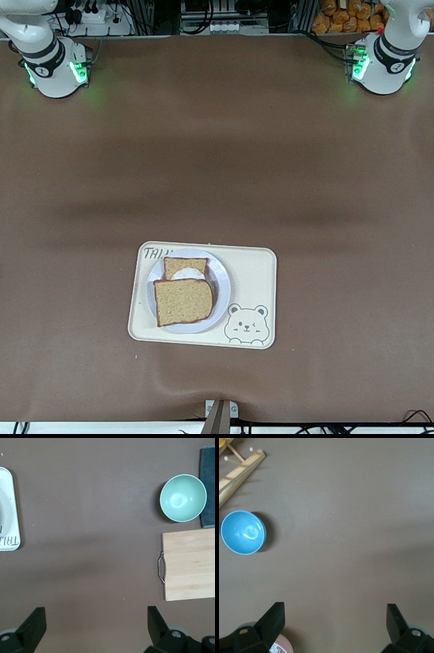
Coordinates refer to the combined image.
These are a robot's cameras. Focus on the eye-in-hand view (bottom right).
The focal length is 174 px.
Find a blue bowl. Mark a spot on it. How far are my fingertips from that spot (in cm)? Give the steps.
Where the fingertips would meet: pixel (336, 613), depth ≈ 16.4 cm
Blue bowl: pixel (243, 532), depth ≈ 56.5 cm
Forward = object depth − fingertip depth = 56.5 − 16.4 = 40.1 cm
Right of the fingertips ≈ -33.0 cm
Down from the fingertips ≈ -11.2 cm
Total distance = √(forward² + right² + down²) = √(40.1² + (-33.0)² + (-11.2)²) = 53.1 cm
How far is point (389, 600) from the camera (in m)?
0.611
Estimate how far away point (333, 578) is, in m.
0.601
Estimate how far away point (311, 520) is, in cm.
57.0
